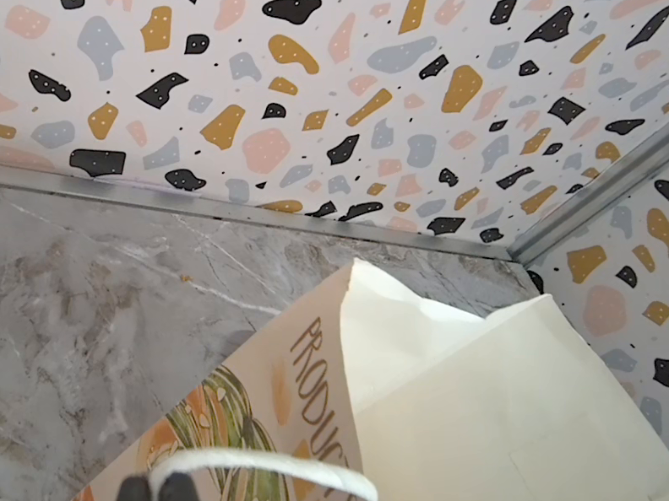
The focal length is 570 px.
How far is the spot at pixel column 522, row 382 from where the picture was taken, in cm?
26.4 centimetres
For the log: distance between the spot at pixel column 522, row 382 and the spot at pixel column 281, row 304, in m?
0.327 metres
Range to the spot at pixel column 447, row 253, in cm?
81.8 centimetres
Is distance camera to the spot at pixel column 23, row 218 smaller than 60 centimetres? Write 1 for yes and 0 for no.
1
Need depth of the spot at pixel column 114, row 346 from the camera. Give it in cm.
42.3 centimetres
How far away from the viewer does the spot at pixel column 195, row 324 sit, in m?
0.486 metres
